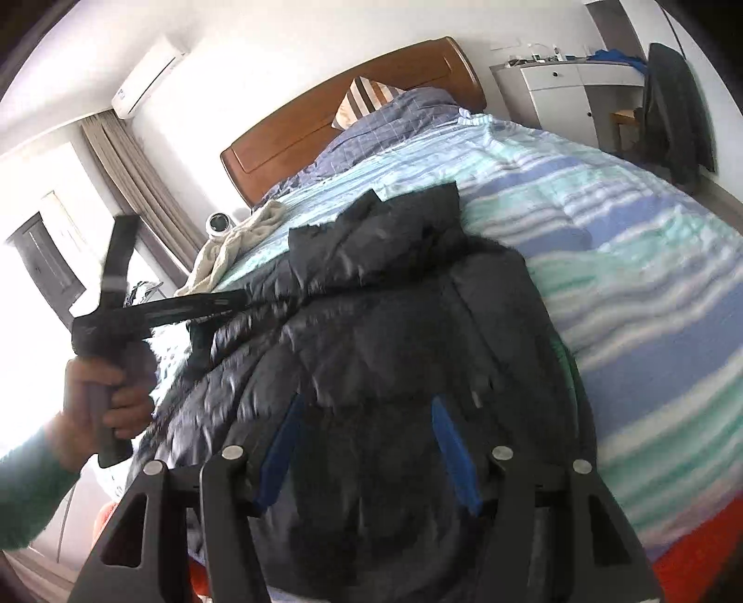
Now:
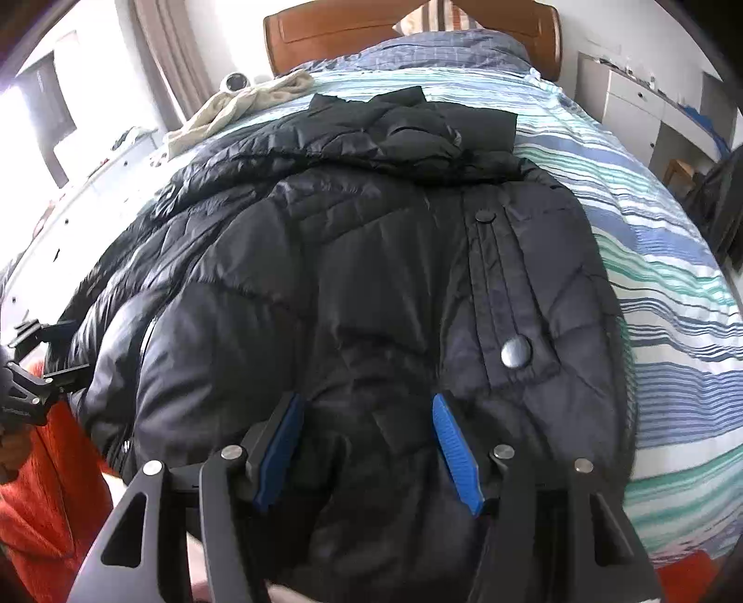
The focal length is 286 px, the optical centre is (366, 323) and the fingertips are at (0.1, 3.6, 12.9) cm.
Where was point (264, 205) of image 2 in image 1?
[276, 349]
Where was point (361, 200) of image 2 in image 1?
[340, 322]
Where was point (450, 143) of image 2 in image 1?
[409, 238]
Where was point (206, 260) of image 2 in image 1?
[245, 400]
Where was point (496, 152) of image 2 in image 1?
[447, 233]
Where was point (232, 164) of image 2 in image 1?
[244, 320]
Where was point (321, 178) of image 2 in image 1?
[309, 314]
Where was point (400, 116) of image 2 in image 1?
[364, 231]
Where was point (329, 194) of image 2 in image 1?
[317, 325]
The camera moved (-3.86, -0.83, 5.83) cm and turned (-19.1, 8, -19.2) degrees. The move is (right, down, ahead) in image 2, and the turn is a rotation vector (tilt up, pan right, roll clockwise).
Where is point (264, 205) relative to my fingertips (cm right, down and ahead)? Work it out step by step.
Same point in image 1: (276, 349)
Lens distortion: too large to triangulate
Estimated depth ≈ 18.4 cm
Right of the camera ≈ -7.3 cm
Down from the camera ≈ -8.6 cm
Offset = (right, down, depth) - fingertips = (-7.3, -8.6, 18.4) - (0.1, 3.6, 12.9) = (-7.4, -12.2, 5.5) cm
If I closed now, would that point be between the fingertips? no
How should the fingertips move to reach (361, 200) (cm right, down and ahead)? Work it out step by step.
Same point in image 1: (340, 322)
Lens distortion: small
Corrected for the turn = (340, 322) rotated by (19.1, -8, 19.2) degrees = (315, 207)
Shift in x = 315 - 361 = -46 px
Pixels from centre = 315 - 366 = -51 px
Depth = (focal length · move right - pixels from centre · move ahead) / shift = (286 · (-3.86) - (-51) · 5.83) / (-46) = (-1103.96 - (-297.33)) / (-46) = -806.63 / (-46) = 17.5 cm
Right of the camera ≈ -0.3 cm
Down from the camera ≈ -8.1 cm
Offset = (right, down, depth) - fingertips = (-0.3, -8.1, 17.5) - (0.1, 3.6, 12.9) = (-0.4, -11.7, 4.6) cm
If I closed now, would that point be between the fingertips? no
